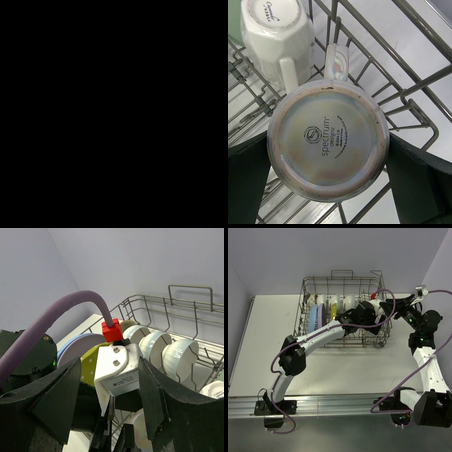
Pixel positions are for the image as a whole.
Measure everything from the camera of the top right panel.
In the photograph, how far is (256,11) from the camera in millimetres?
169

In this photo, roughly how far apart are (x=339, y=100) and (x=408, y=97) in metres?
0.26

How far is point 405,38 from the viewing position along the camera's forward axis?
0.36 m

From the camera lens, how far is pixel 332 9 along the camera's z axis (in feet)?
0.46

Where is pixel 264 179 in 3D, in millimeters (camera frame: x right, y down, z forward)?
(-52, 47, 124)

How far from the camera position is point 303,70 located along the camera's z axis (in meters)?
0.23

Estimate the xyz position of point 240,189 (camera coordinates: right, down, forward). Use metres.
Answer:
(-0.052, 0.041, 0.093)

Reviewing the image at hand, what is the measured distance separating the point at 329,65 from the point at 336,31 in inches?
2.37

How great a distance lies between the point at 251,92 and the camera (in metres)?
0.28

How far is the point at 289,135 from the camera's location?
4.63 inches

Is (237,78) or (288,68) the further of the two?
(237,78)

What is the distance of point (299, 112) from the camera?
0.12 meters

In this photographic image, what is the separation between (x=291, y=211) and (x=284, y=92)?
19.9 cm

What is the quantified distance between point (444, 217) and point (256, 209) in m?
0.10

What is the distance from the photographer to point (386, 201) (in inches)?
12.56

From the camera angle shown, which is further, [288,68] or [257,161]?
[288,68]

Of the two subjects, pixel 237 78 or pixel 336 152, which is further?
pixel 237 78
